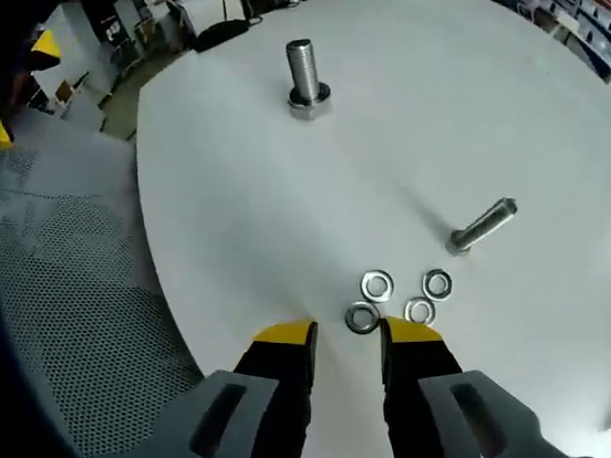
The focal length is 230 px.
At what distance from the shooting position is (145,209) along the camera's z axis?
0.603ft

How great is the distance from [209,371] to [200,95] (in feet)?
0.920

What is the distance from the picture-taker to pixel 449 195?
0.442 feet

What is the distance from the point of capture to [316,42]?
23.4cm

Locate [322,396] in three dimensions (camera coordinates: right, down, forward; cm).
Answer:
(0.6, 9.7, 11.0)

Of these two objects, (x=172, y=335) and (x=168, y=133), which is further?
(x=168, y=133)

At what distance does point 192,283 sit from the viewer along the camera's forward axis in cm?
14.9

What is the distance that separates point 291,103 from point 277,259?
12.1cm

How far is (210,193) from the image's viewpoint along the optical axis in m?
0.171

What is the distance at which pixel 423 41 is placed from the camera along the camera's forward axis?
20.8 cm

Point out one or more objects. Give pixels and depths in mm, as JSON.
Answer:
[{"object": "thin stud", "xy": [482, 226], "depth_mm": 89}, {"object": "thick bolt", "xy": [304, 75], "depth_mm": 145}]

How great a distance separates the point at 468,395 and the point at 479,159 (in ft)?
0.542

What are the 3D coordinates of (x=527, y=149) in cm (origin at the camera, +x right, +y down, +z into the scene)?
(19.8, -7.1, 13.1)

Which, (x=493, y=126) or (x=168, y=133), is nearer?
(x=493, y=126)

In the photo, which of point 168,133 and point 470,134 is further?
point 168,133

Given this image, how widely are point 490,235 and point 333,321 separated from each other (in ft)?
0.381

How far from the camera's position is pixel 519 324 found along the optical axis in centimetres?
9.5

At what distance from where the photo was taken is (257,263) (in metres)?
0.145
